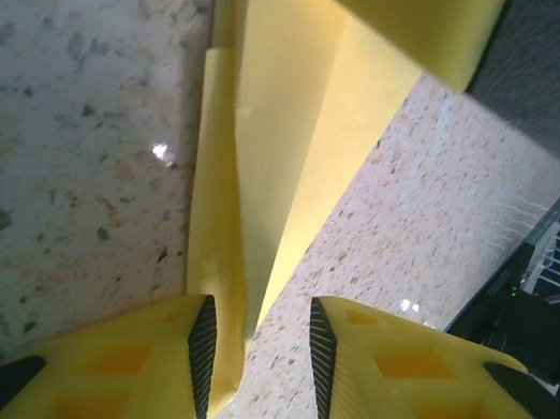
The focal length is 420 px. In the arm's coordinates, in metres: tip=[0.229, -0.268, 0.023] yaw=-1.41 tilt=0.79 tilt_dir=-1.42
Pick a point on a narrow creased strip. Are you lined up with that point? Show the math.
Narrow creased strip: pixel (268, 151)
Going straight down, the gripper lands at: (230, 289)
Error right in the picture ≈ 0.012 m
Error up in the picture ≈ 0.032 m
Picture right, in the arm's axes = (cos(yaw), sin(yaw)) = (cos(-1.41), sin(-1.41)) = (0.160, -0.987)
Picture up, in the arm's axes = (-sin(yaw), cos(yaw)) = (0.987, 0.160)
Move = error right × picture right + error up × picture up = 0.012 × (0.160, -0.987) + 0.032 × (0.987, 0.160) = (0.034, -0.007) m
Target = tip + move = (0.229, -0.268) + (0.034, -0.007) = (0.263, -0.275) m
Distance to move = √(0.034² + (-0.007)²) = 0.035 m
Lined up (within 0.02 m)? 0.035 ≥ 0.02, so no
